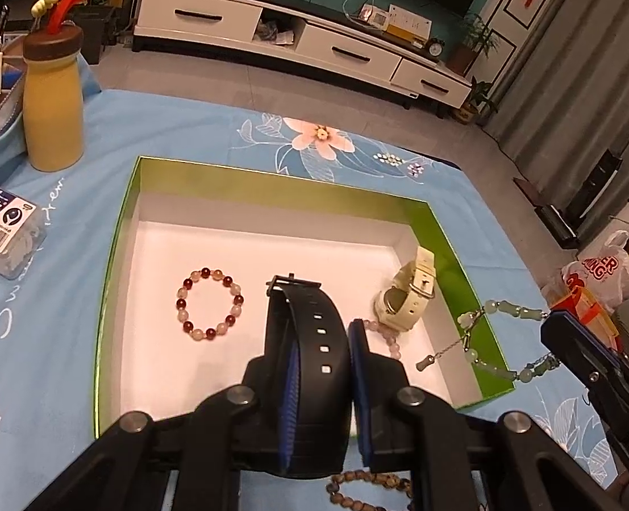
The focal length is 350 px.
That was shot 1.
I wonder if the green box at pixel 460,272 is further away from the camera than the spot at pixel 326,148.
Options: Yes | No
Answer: No
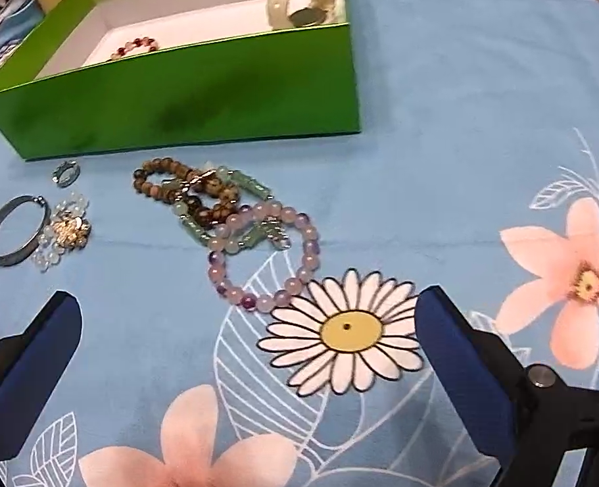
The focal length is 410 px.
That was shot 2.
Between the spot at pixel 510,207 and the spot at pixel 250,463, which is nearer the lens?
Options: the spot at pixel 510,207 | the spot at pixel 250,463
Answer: the spot at pixel 250,463
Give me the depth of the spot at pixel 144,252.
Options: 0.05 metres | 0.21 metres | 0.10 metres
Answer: 0.21 metres
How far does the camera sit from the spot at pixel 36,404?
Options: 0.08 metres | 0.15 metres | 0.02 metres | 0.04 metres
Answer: 0.08 metres
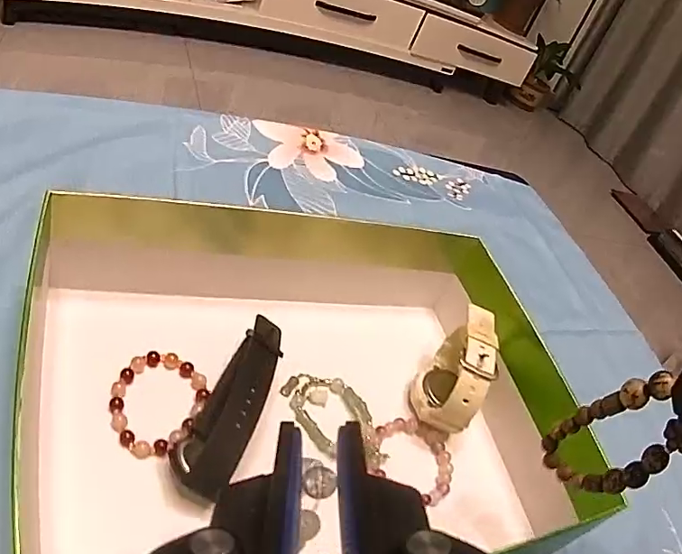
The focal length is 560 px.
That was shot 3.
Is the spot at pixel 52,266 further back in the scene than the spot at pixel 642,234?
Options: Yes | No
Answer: No
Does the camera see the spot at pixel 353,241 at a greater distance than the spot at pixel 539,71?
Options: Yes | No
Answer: No
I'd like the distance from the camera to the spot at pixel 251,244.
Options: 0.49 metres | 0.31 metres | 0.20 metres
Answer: 0.31 metres
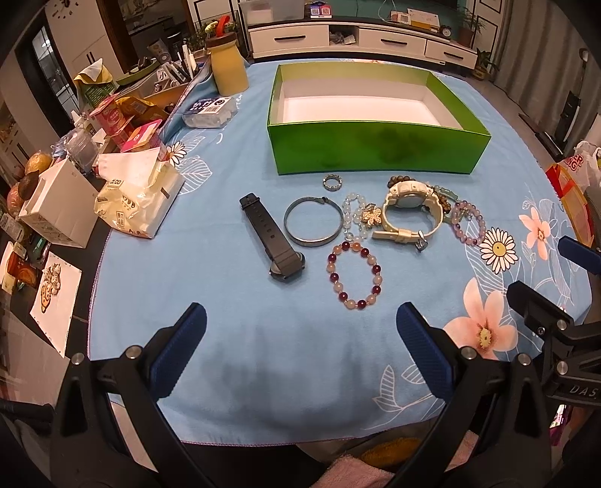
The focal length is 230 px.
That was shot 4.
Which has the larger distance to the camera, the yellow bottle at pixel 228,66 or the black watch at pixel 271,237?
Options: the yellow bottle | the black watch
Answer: the yellow bottle
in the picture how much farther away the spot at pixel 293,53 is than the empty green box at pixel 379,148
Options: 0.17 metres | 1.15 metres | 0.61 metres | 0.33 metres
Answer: 1.15 metres
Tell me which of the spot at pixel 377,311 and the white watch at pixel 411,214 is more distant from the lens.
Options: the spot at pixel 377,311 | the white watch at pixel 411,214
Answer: the white watch at pixel 411,214
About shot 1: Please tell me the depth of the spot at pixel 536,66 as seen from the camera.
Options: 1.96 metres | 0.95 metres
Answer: 1.96 metres
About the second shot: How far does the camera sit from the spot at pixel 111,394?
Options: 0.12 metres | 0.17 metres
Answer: 0.17 metres
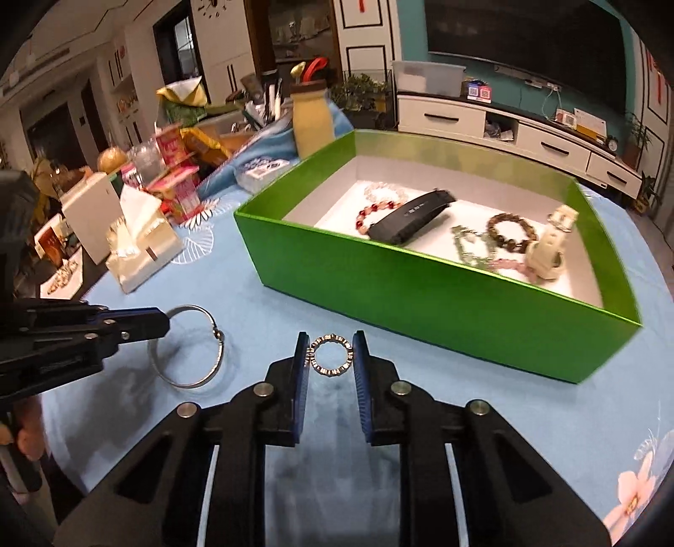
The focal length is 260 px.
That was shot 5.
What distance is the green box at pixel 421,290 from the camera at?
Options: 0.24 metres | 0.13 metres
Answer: 0.13 metres
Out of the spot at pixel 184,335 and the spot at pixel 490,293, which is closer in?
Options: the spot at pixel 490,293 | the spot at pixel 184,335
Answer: the spot at pixel 490,293
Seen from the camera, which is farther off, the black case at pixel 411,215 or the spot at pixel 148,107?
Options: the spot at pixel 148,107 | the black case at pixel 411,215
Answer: the spot at pixel 148,107
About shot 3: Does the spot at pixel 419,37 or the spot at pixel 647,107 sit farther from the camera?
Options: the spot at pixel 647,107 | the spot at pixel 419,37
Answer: the spot at pixel 647,107
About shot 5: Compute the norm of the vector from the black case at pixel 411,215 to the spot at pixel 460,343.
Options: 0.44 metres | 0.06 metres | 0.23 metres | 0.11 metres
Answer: 0.11 metres
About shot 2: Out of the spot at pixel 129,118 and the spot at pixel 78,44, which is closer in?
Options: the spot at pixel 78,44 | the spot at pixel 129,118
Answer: the spot at pixel 129,118
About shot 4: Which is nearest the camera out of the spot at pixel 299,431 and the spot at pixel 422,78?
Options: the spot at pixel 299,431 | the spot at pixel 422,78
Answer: the spot at pixel 299,431
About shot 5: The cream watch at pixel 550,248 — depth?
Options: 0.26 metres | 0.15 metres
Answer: 0.15 metres
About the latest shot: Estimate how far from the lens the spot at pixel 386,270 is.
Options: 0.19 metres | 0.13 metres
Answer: 0.13 metres
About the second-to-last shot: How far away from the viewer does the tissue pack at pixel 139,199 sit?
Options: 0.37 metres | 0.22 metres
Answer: 0.22 metres
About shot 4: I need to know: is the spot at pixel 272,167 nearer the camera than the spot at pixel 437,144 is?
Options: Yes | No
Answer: No
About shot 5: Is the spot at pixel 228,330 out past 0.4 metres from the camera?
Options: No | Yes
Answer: No
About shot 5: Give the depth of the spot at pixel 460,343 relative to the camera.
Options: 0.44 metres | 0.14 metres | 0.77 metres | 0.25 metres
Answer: 0.14 metres
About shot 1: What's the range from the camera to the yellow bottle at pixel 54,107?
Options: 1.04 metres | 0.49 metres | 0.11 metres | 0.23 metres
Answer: 0.23 metres
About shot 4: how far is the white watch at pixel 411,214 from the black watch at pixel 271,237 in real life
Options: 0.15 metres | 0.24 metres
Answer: 0.15 metres
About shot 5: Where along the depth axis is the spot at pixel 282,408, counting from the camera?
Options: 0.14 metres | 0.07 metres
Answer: 0.07 metres
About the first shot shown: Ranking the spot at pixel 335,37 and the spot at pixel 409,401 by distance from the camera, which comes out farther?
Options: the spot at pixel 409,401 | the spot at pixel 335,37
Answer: the spot at pixel 335,37
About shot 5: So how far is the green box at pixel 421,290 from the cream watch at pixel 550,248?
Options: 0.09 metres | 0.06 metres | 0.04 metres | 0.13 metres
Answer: 0.13 metres
